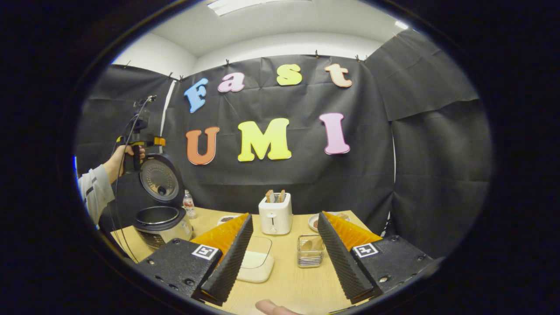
range to the white toaster at column 274, row 213 = 53 centimeters
range to point column 323, row 147 = 86 centimeters
range to the white rice box at column 256, row 264 = 29 centimeters
range to the chopstick holder at column 309, row 258 = 30 centimeters
